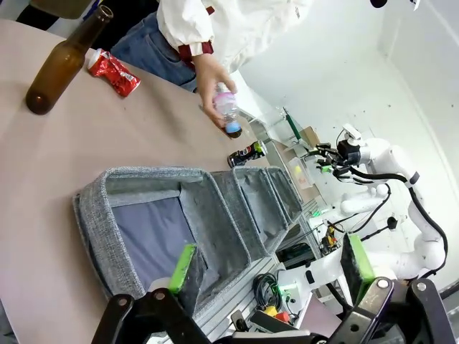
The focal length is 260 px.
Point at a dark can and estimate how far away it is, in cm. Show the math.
Location: (255, 150)
Endpoints: (228, 162), (264, 146)
Size in pixels = sqrt((264 - 228)^2 + (162 - 146)^2) = 39 px
True size: about 13.0 cm
Depth = focal length * true size / size in pixels = 260 * 13.0 / 39 = 86.7 cm
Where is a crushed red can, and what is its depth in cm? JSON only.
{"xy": [104, 64], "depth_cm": 46.6}
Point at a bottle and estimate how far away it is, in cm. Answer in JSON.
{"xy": [64, 62], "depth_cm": 27.3}
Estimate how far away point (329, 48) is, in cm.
282.4
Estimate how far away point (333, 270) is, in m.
0.93
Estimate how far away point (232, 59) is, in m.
0.82
